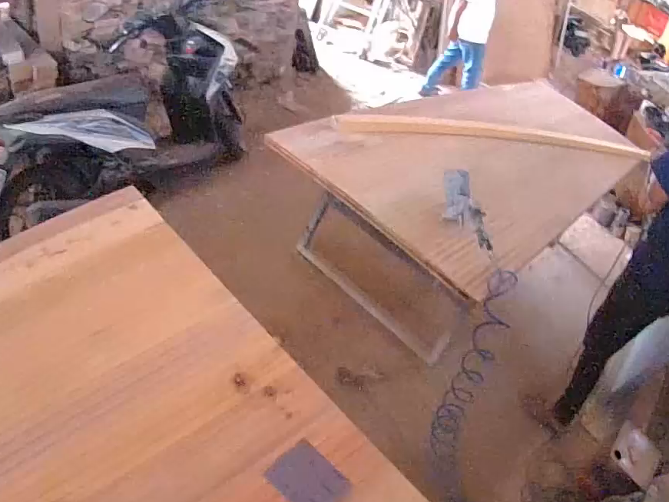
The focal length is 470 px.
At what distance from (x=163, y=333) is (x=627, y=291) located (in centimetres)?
157.1

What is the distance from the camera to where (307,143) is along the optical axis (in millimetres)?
1543

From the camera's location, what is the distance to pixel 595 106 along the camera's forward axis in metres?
3.520

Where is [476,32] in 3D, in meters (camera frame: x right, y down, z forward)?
(1.140, -1.801, 3.432)

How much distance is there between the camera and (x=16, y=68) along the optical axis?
6.310 ft

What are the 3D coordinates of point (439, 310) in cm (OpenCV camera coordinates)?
(41.4, 22.9, 183.0)

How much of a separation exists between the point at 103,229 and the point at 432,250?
2.750 feet

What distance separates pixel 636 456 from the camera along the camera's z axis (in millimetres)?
1341

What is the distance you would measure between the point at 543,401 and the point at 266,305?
3.927 feet

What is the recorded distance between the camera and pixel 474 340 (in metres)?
1.779

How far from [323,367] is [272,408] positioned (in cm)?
98.7

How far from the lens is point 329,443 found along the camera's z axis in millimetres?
721

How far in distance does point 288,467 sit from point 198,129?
1.998 meters

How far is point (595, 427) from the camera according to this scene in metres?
1.656

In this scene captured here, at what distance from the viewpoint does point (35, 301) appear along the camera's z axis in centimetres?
78.8

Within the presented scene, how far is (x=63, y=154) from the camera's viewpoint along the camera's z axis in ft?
5.389

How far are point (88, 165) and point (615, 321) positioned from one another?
2.246 meters

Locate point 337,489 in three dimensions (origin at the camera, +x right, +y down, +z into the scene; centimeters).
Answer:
(0.8, 36.7, 66.6)
